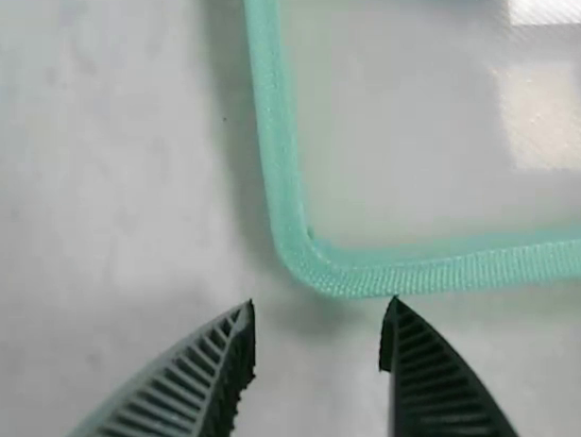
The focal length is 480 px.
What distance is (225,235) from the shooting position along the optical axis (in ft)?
0.565

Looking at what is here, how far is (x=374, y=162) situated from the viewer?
18.1 centimetres

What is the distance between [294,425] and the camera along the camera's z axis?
0.532ft

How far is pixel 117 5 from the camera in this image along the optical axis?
0.606 feet

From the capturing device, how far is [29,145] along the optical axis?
175mm

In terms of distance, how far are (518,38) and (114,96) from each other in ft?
0.510

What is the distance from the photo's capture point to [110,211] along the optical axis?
172 millimetres

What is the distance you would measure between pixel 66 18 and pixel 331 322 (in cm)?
15.2

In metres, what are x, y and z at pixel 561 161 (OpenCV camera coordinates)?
(0.101, -0.021, 0.182)

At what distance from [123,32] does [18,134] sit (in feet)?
0.179

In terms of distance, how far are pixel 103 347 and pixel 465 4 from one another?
18.4 centimetres

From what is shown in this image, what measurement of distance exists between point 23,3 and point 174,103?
72 mm

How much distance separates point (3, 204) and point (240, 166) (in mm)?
86

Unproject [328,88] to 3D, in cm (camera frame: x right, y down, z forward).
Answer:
(1.5, -4.9, 18.4)

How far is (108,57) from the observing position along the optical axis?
18.1 cm

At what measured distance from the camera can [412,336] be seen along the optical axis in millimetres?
116

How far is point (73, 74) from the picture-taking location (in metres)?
0.180

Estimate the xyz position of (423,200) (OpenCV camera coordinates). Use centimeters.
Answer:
(4.9, -0.7, 18.0)
